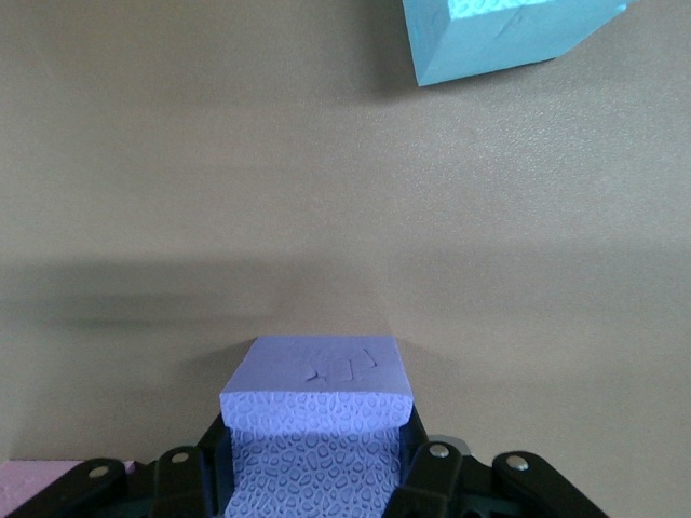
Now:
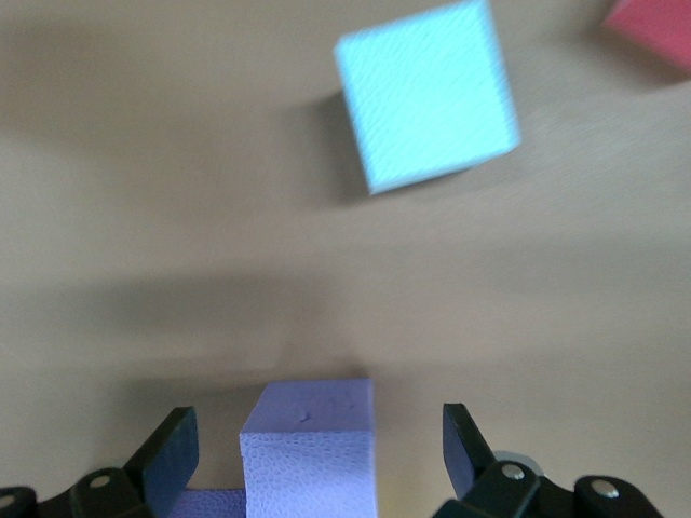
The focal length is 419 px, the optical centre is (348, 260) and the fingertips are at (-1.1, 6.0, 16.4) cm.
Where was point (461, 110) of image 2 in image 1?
out of view
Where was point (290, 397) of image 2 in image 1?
[290, 353]
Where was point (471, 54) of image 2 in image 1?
out of view
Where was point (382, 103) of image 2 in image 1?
out of view
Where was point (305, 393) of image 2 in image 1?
[309, 349]
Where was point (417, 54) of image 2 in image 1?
out of view
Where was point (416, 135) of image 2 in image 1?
out of view
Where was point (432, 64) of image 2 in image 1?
out of view
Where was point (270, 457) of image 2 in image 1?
[264, 426]
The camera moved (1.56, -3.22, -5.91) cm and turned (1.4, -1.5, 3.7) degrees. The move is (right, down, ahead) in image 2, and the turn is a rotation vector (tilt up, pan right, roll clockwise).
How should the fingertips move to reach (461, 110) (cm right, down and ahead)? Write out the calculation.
Same point in image 1: out of view, so can't triangulate
Depth ≈ 16.5 cm
Right of the camera = (x - centre x) * depth / focal length = (461 - 348) * 16.5 / 419 = 4.4 cm
Down from the camera = (y - centre y) * depth / focal length = (110 - 260) * 16.5 / 419 = -5.9 cm
Offset = (right, down, depth) - fingertips = (4.4, -5.9, 16.5) - (-1.1, 6.0, 16.4) = (5.5, -11.9, 0.1) cm
Between the fingers? no
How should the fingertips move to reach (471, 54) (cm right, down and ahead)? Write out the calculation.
Same point in image 1: out of view, so can't triangulate
Depth ≈ 16.3 cm
Right of the camera = (x - centre x) * depth / focal length = (471 - 348) * 16.3 / 419 = 4.8 cm
Down from the camera = (y - centre y) * depth / focal length = (54 - 260) * 16.3 / 419 = -8.0 cm
Offset = (right, down, depth) - fingertips = (4.8, -8.0, 16.3) - (-1.1, 6.0, 16.4) = (5.9, -14.0, -0.1) cm
Between the fingers? no
